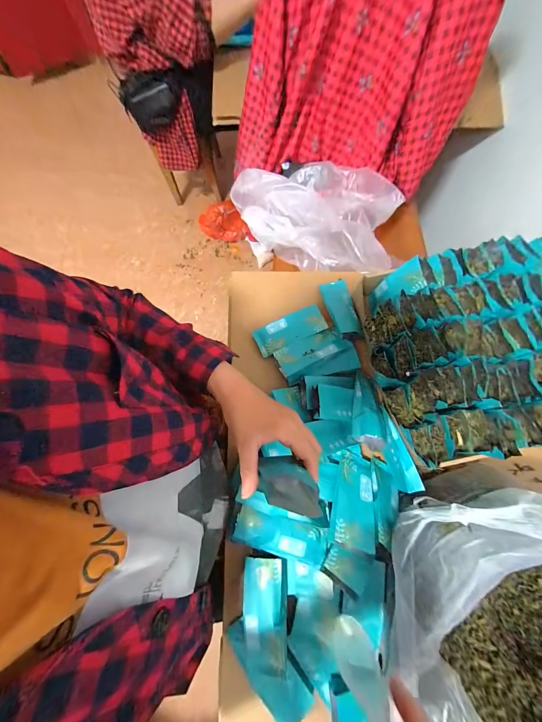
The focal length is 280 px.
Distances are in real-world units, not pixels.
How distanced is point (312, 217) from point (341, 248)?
0.302 feet

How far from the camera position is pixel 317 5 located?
0.545m

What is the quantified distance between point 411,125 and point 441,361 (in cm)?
60.3

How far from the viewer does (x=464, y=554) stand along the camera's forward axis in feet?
1.081

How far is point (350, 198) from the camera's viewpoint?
0.631 meters

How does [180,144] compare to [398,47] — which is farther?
[180,144]

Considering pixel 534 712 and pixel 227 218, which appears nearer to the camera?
pixel 534 712

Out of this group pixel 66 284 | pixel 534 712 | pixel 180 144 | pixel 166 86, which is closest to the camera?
pixel 66 284

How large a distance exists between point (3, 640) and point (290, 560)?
1.125 ft

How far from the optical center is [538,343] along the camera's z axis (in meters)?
0.398

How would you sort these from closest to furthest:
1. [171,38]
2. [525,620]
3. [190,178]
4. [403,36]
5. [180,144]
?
[525,620] → [403,36] → [171,38] → [180,144] → [190,178]

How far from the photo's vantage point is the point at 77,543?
0.173 metres

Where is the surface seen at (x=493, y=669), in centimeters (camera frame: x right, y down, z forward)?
(24.2, 33.6, 30.3)

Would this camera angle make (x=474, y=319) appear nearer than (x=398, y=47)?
Yes

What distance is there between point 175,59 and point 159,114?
6.38 inches

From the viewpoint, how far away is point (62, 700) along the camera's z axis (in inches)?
6.68

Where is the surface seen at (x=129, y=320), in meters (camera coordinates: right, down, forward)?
(-0.178, -0.052, 0.351)

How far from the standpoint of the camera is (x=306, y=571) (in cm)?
39.9

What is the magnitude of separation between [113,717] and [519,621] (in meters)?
0.479

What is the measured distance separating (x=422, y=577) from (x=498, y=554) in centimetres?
10.2

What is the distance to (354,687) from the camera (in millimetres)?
217

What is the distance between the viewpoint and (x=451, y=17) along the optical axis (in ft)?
1.681

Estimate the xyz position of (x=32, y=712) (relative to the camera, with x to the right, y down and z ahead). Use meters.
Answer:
(-0.134, 0.198, 0.156)
